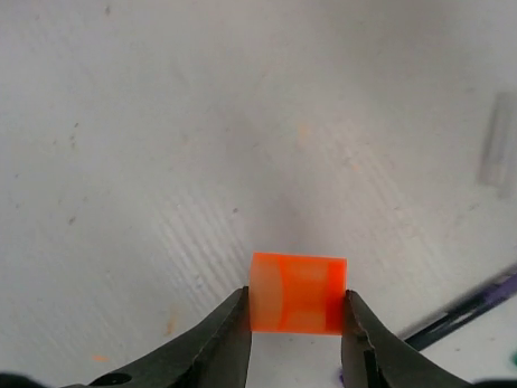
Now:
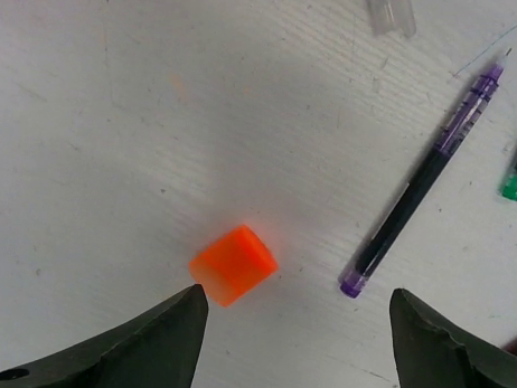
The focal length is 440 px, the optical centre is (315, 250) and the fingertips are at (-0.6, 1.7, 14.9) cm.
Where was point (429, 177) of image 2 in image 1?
[464, 316]
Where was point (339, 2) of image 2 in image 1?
[462, 145]
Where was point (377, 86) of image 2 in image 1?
[459, 222]
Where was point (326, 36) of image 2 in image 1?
[439, 164]
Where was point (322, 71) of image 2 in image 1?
[423, 188]
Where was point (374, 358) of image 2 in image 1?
out of view
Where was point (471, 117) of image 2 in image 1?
out of view
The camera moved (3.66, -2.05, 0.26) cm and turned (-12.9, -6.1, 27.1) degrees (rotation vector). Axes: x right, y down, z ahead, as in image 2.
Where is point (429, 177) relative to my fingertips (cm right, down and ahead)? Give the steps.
Match in image 1: (464, 316)
Lens distortion: small
Without the rotation = (464, 316) rotated by (12.9, 6.1, -27.1) degrees = (510, 130)
Parallax in x = 510 - 429 = 81 px
Pixels from centre = 510 - 315 = 195 px
Depth = (focal length * move right - pixels from centre * move ahead) / parallax = (440 * 3.66 - 195 * 0.26) / 81 = (1610.4 - 50.7) / 81 = 1559.7 / 81 = 19.3 cm
Right of the camera = (x - centre x) * depth / focal length = (429 - 315) * 19.3 / 440 = 5.0 cm
Down from the camera = (y - centre y) * depth / focal length = (177 - 250) * 19.3 / 440 = -3.2 cm
Offset = (right, down, depth) - fingertips = (5.0, -3.2, 19.3) - (-0.6, 1.7, 14.9) = (5.6, -4.9, 4.4) cm
Would the fingertips close on that exact spot? no
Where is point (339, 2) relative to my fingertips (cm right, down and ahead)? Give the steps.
Match in image 1: (462, 145)
Lens distortion: small
Without the rotation = (462, 145) rotated by (12.9, 6.1, -27.1) degrees = (433, -49)
Parallax in x = 433 - 339 = 94 px
Pixels from centre = 433 - 315 = 118 px
Depth = (focal length * move right - pixels from centre * move ahead) / parallax = (440 * 3.66 - 118 * 0.26) / 94 = (1610.4 - 30.68) / 94 = 1579.72 / 94 = 16.8 cm
Right of the camera = (x - centre x) * depth / focal length = (339 - 315) * 16.8 / 440 = 0.9 cm
Down from the camera = (y - centre y) * depth / focal length = (2 - 250) * 16.8 / 440 = -9.5 cm
Offset = (right, down, depth) - fingertips = (0.9, -9.5, 16.8) - (-0.6, 1.7, 14.9) = (1.5, -11.2, 1.9) cm
Would the fingertips close on that exact spot? no
